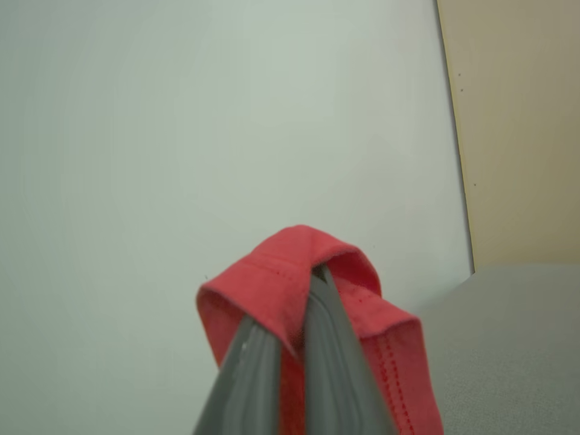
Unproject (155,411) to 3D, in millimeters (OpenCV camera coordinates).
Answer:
(-214, 309, 446)

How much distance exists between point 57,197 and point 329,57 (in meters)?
0.720

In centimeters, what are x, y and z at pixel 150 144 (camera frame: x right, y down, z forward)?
(-23.6, -12.3, 50.2)

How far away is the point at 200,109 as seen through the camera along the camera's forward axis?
572 millimetres

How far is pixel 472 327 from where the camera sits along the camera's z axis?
65.3 centimetres

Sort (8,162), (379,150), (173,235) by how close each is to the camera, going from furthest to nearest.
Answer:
1. (379,150)
2. (173,235)
3. (8,162)

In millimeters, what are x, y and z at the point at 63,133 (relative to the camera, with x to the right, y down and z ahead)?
(-327, -122, 422)

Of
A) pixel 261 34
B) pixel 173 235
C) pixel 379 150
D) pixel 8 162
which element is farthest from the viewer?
pixel 379 150

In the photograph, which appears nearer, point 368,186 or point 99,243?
point 99,243

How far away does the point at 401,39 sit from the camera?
1025 mm

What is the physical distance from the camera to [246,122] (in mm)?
636

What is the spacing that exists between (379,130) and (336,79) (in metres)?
0.207

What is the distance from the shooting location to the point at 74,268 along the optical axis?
0.408 m

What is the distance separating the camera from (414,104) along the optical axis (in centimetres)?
104.7

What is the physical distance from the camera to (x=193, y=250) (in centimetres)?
52.4

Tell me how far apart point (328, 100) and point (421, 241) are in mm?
559

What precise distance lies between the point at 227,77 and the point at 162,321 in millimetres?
487

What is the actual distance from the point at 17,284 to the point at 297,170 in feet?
1.786

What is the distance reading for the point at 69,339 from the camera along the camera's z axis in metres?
0.391

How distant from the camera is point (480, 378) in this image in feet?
1.611

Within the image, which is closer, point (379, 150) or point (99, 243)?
point (99, 243)

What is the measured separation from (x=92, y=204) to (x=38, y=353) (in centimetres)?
21.3
